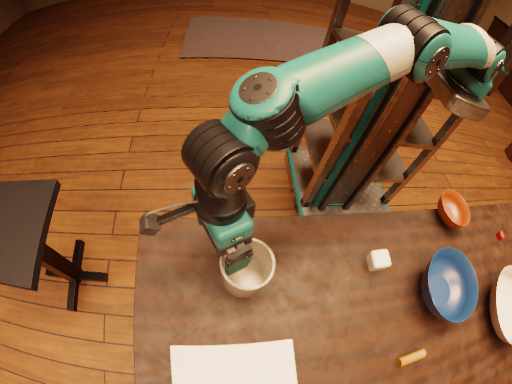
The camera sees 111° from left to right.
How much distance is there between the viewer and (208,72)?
2.069m

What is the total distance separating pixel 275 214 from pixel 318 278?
93.4 cm

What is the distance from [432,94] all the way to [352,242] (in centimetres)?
55.4

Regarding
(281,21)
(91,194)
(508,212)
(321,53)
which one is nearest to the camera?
(321,53)

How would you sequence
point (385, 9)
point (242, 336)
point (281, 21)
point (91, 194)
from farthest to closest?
point (385, 9), point (281, 21), point (91, 194), point (242, 336)

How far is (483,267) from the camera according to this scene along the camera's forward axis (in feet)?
1.800

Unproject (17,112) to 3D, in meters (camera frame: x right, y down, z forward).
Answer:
(-2.159, -0.720, 1.624)

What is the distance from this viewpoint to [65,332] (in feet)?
3.036

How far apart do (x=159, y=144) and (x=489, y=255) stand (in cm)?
175.0

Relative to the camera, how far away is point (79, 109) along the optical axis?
169.4 cm

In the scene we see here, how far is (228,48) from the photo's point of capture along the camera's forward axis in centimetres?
230.6

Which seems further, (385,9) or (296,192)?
(385,9)

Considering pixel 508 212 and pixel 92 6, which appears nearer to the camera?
pixel 508 212

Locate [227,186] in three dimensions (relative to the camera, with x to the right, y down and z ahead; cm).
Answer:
(-2.8, -0.5, 26.0)

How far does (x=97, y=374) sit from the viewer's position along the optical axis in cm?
85.8

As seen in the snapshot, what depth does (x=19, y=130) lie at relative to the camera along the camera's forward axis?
152.2 cm

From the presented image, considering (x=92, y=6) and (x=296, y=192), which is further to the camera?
(x=92, y=6)

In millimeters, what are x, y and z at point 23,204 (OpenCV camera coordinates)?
(-749, 40, 619)

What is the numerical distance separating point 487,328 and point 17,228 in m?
1.392

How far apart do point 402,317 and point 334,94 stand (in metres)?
0.489

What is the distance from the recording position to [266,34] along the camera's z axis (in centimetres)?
258.7

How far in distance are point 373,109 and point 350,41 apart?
1.925 ft

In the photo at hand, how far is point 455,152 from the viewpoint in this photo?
2.012 meters
